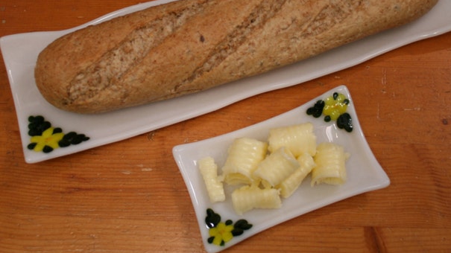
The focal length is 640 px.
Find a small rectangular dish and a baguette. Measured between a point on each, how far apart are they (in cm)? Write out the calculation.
Small rectangular dish: at (301, 197), depth ~ 43.8 cm
Baguette: at (237, 30), depth ~ 45.0 cm
Gap across the image ~ 12.3 cm
Depth gap = 45.0 - 43.8 = 1.2 cm
Distance = sqrt(gap across the image**2 + depth gap**2) = sqrt(12.3**2 + 1.2**2) = 12.4 cm
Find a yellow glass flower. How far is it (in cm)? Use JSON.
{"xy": [47, 140], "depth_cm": 44.8}
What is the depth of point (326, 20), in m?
0.459
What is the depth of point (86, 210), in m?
0.453
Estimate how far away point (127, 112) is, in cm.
46.7
